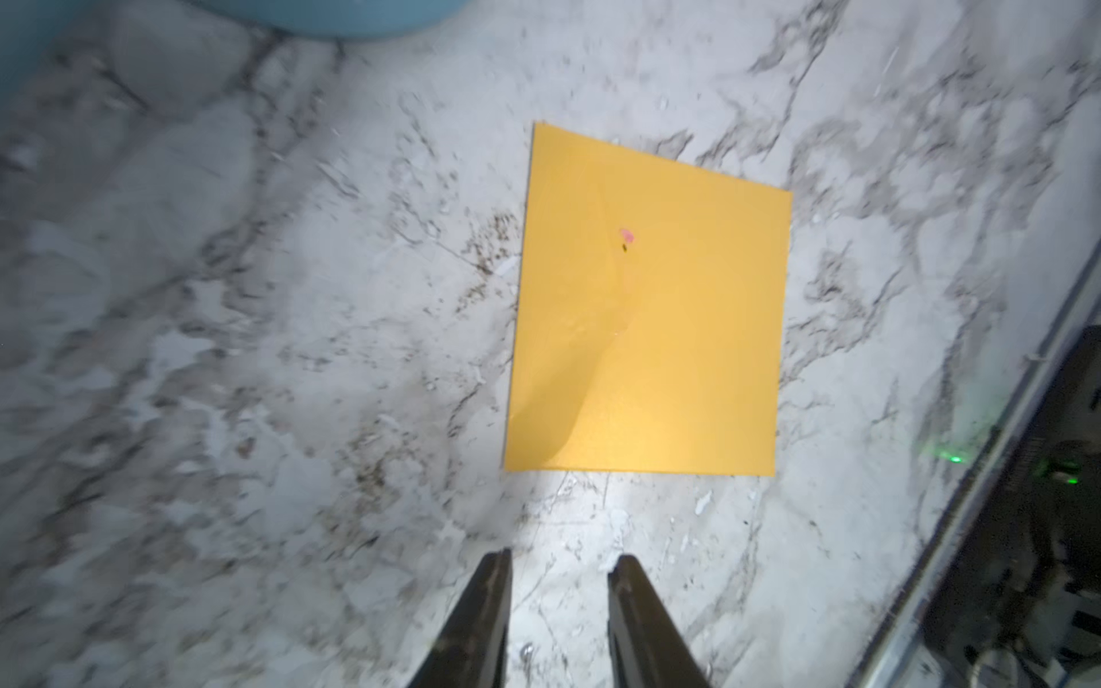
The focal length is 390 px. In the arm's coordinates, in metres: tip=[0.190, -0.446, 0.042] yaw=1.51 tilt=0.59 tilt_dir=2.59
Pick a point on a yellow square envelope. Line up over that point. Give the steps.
Yellow square envelope: pixel (650, 333)
Spot straight below the gripper: (525, 519)
Gap right in the image ≈ 0.046 m
Gap up in the image ≈ 0.058 m
Image right, in the arm's axes = (cos(yaw), sin(yaw)) = (cos(1.51), sin(1.51)) = (0.061, 0.998)
Image up, in the arm's axes = (-sin(yaw), cos(yaw)) = (-0.998, 0.061)
Move = gap right × image right + gap up × image up = 0.046 × (0.061, 0.998) + 0.058 × (-0.998, 0.061) = (-0.055, 0.049) m
New position = tip + move = (0.190, -0.446) + (-0.055, 0.049) = (0.135, -0.397) m
Length of the move = √((-0.055)² + 0.049²) = 0.074 m
Lined up before moving (within 0.02 m)? 0.074 ≥ 0.02, so no
